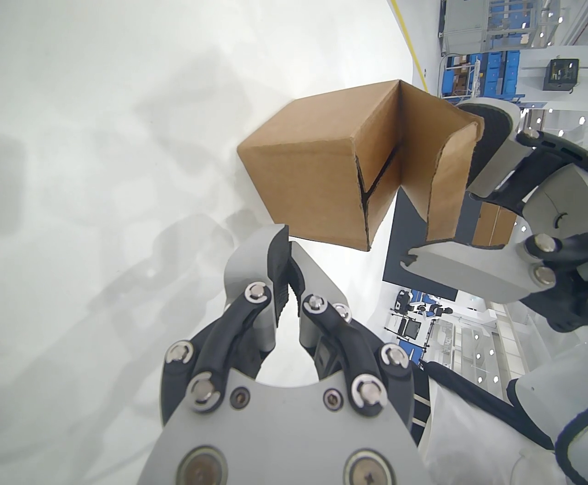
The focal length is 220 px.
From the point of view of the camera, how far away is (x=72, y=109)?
7.6 centimetres

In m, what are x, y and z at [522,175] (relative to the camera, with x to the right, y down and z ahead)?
(0.129, -0.038, 0.110)

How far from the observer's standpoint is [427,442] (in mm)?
554

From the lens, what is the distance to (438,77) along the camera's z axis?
447.3 centimetres

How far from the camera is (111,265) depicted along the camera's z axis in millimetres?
97

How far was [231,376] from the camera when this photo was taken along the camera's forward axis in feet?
0.206

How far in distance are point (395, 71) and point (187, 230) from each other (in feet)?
1.447

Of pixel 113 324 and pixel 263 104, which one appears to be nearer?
pixel 113 324

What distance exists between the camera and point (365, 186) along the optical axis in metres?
0.118

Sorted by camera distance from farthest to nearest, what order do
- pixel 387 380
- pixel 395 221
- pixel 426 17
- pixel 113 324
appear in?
1. pixel 426 17
2. pixel 395 221
3. pixel 113 324
4. pixel 387 380

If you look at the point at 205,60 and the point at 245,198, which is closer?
the point at 205,60

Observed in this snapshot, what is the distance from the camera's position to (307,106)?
150mm

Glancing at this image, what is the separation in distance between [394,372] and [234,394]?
49 millimetres

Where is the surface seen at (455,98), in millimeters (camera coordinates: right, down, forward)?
(4142, -3623, 5071)

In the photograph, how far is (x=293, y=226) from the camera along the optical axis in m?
0.169

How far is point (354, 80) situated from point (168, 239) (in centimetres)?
27.7

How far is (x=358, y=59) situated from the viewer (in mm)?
252

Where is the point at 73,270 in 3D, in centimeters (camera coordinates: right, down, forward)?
(-8.8, 1.0, 8.6)

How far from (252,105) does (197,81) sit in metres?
0.041

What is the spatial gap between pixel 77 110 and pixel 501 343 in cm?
767.3

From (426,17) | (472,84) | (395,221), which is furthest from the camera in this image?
(472,84)

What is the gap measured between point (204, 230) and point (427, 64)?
5.161 meters

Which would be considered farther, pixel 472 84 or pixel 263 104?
pixel 472 84
